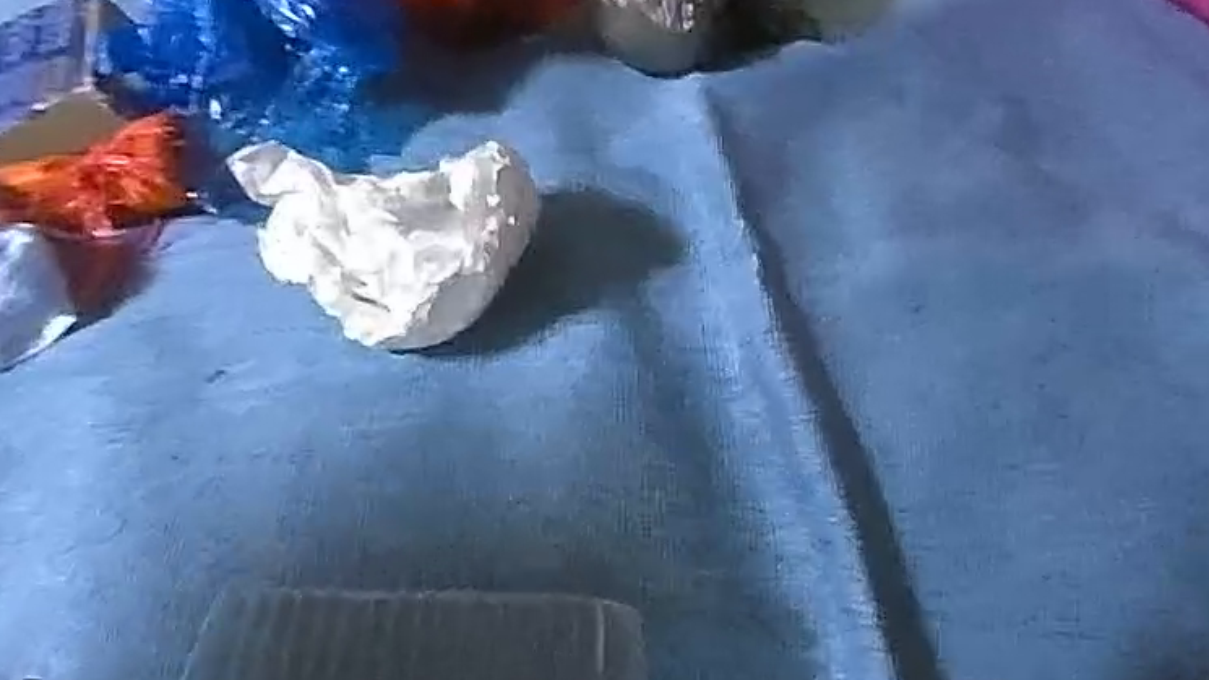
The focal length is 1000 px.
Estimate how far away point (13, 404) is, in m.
0.24
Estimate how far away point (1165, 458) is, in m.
0.21
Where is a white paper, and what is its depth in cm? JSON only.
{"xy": [396, 237], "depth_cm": 21.9}
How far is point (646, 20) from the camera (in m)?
0.30
